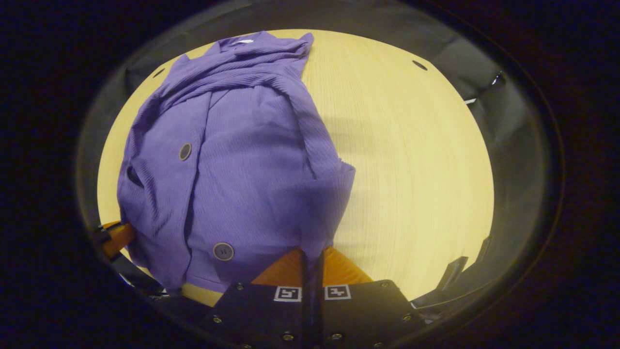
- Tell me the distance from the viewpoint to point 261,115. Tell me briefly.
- Point 261,115 has a depth from the camera of 14.0 centimeters.
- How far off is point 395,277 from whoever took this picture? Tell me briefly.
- The camera is separated from point 395,277 by 12.5 centimeters.
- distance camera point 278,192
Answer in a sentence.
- From the look of it, point 278,192 is 12.9 centimeters from the camera.
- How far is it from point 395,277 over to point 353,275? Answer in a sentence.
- A straight line from point 395,277 to point 353,275 would be 9.8 centimeters long.
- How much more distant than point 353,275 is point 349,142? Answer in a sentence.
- Seen from the camera, point 349,142 lies further off than point 353,275 by about 7.6 centimeters.
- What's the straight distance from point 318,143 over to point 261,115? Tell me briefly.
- Going straight from point 318,143 to point 261,115 covers 6.9 centimeters.
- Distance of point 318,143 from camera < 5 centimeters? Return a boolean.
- false
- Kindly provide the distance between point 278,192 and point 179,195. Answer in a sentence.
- A straight line from point 278,192 to point 179,195 would be 10.9 centimeters long.
